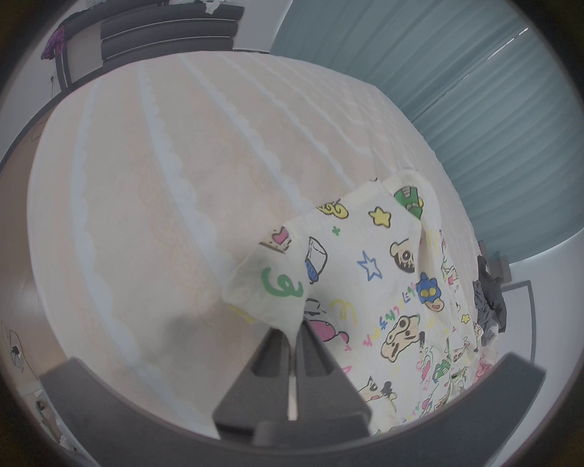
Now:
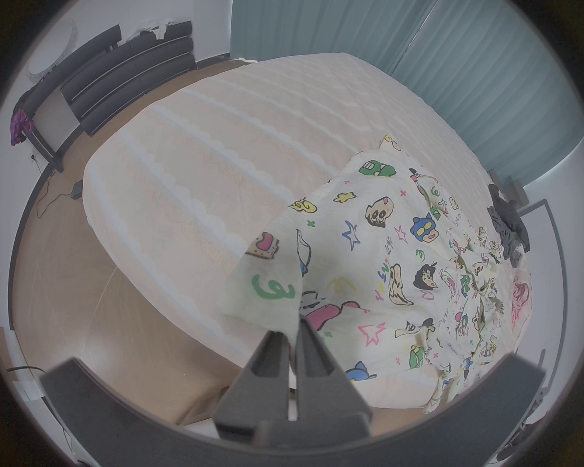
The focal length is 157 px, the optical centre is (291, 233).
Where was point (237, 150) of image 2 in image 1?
[166, 122]
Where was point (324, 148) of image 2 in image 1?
[291, 151]
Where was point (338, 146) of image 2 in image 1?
[314, 155]
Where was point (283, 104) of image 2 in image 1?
[268, 92]
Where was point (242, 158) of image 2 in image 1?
[164, 132]
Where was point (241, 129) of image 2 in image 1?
[194, 101]
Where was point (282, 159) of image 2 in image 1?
[215, 147]
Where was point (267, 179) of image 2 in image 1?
[173, 168]
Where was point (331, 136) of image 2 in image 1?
[310, 141]
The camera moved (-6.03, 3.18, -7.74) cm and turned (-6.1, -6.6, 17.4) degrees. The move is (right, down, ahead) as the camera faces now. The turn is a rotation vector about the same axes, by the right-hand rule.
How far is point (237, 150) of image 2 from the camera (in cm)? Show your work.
Same point in image 1: (166, 122)
Lens distortion: too large to triangulate
Depth by eye ≈ 18.4 cm
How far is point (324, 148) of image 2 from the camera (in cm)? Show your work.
Same point in image 1: (291, 151)
Lens distortion: too large to triangulate
Depth by eye ≈ 21.7 cm
